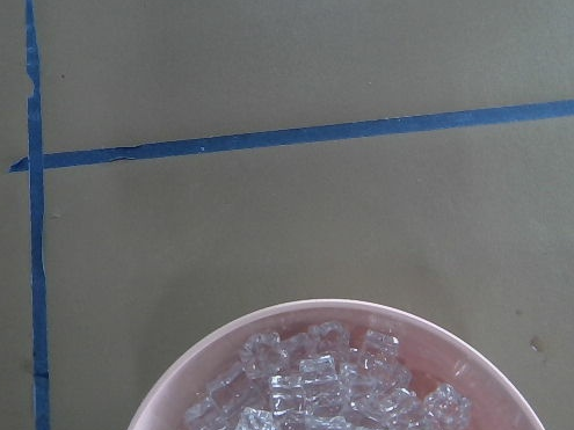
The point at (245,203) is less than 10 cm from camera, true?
no
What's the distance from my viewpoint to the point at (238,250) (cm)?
34.6 cm
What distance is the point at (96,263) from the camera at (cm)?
34.9 cm
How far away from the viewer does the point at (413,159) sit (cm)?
34.6 cm
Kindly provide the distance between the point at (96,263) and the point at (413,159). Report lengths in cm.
21.7 cm
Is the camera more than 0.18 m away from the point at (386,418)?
yes
